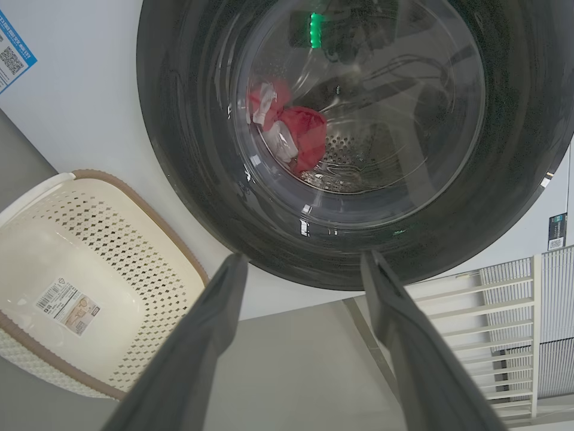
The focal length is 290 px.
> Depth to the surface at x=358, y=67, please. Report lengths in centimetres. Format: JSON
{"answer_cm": 39.2}
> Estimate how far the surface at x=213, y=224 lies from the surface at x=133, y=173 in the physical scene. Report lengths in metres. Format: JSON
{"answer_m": 0.147}
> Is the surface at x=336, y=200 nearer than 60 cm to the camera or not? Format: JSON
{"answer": true}
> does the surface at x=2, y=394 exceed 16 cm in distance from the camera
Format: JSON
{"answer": true}
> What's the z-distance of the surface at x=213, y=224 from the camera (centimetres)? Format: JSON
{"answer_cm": 43.6}
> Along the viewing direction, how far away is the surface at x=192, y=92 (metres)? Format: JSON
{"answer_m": 0.350}
